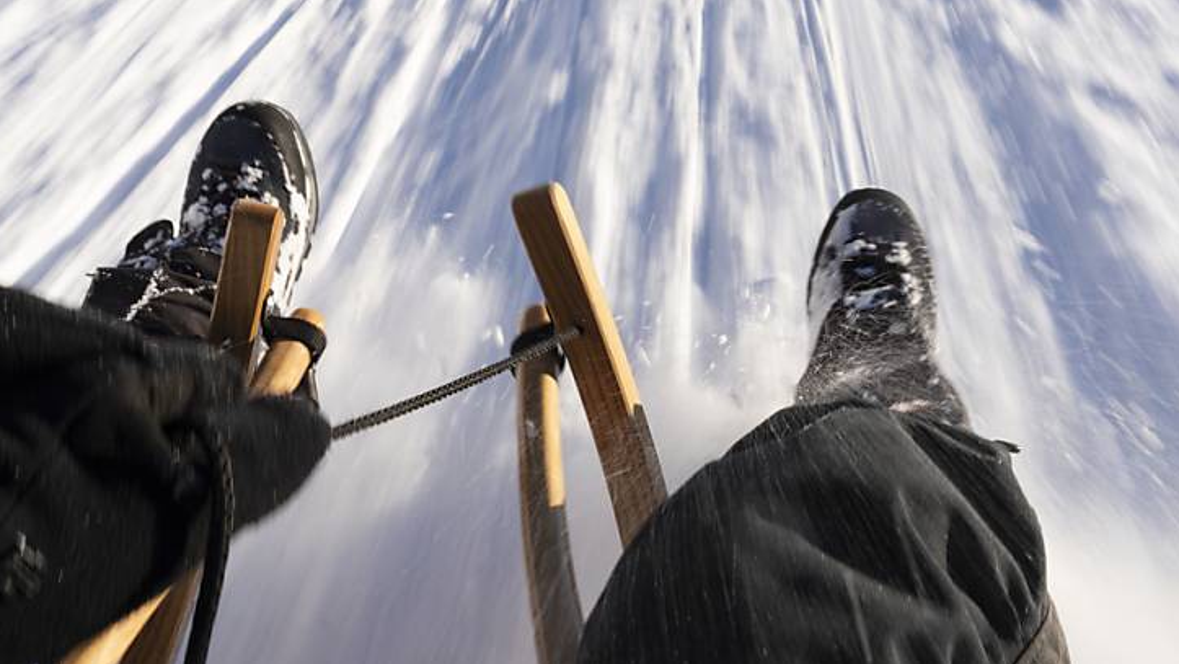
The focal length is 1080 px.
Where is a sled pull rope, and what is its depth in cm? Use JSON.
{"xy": [457, 385], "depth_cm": 65.9}
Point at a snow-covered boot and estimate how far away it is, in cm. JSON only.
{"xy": [876, 312], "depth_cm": 95.0}
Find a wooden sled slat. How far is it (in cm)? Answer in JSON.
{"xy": [545, 519], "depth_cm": 77.1}
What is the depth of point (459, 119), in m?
1.28
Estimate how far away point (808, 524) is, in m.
0.52
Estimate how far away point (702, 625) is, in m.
0.48
